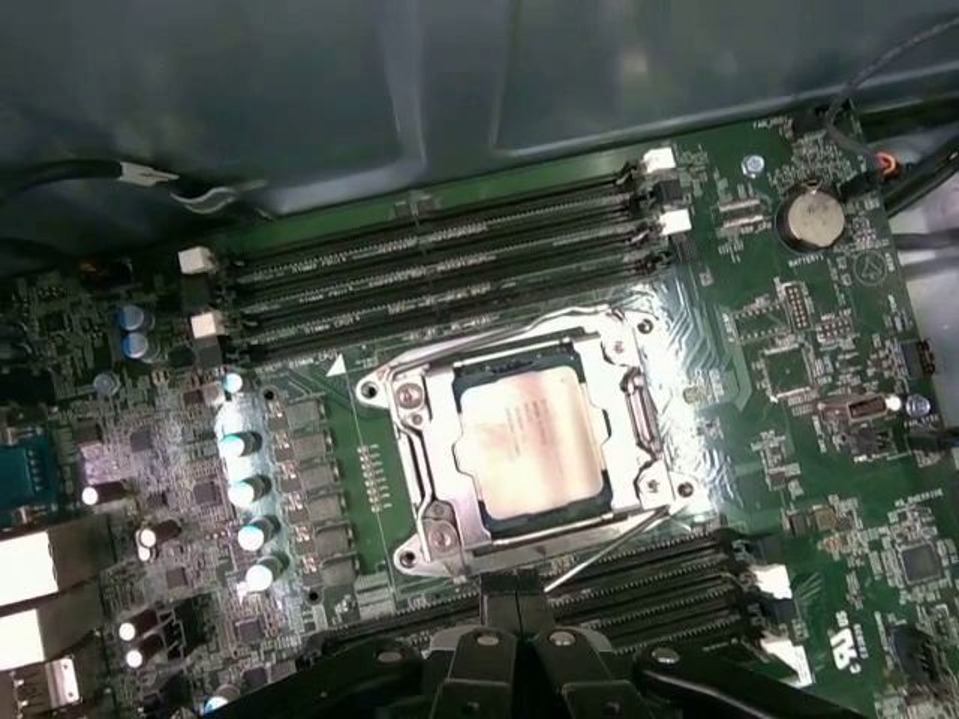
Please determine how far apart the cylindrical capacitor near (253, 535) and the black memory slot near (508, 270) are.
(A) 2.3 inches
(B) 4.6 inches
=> B
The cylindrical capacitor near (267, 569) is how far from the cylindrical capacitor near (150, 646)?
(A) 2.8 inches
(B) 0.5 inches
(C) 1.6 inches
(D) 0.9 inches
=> C
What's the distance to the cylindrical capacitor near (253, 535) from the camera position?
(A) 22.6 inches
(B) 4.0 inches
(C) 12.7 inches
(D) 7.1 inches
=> D
